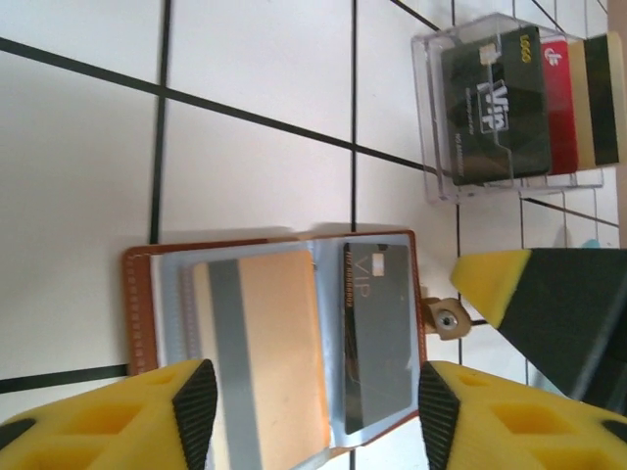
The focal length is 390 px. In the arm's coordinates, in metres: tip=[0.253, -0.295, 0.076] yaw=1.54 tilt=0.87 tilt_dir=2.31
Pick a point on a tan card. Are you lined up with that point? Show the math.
Tan card: at (269, 352)
Where the gripper would land if it went straight down: (212, 345)
Offset right in the picture ≈ 0.024 m
Offset up in the picture ≈ -0.005 m
Picture right, in the arm's axes = (cos(yaw), sin(yaw)) = (cos(1.54), sin(1.54)) = (0.031, 1.000)
Picture up, in the arm's axes = (-sin(yaw), cos(yaw)) = (-1.000, 0.031)
Move = offset right × picture right + offset up × picture up = 0.024 × (0.031, 1.000) + (-0.005) × (-1.000, 0.031) = (0.006, 0.024) m
Goal = tip + move = (0.253, -0.295) + (0.006, 0.024) = (0.259, -0.271) m
Length of the move = √(0.006² + 0.024²) = 0.025 m
Lined up (within 0.02 m)? 0.025 ≥ 0.02, so no
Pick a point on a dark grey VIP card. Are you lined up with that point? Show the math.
Dark grey VIP card: at (380, 328)
Where the gripper would land if it went straight down: (212, 345)
Offset right in the picture ≈ 0.090 m
Offset up in the picture ≈ -0.001 m
Picture right, in the arm's axes = (cos(yaw), sin(yaw)) = (cos(1.54), sin(1.54)) = (0.031, 1.000)
Picture up, in the arm's axes = (-sin(yaw), cos(yaw)) = (-1.000, 0.031)
Move = offset right × picture right + offset up × picture up = 0.090 × (0.031, 1.000) + (-0.001) × (-1.000, 0.031) = (0.004, 0.090) m
Goal = tip + move = (0.253, -0.295) + (0.004, 0.090) = (0.257, -0.205) m
Length of the move = √(0.004² + 0.090²) = 0.090 m
Lined up (within 0.02 m)? 0.090 ≥ 0.02, so no
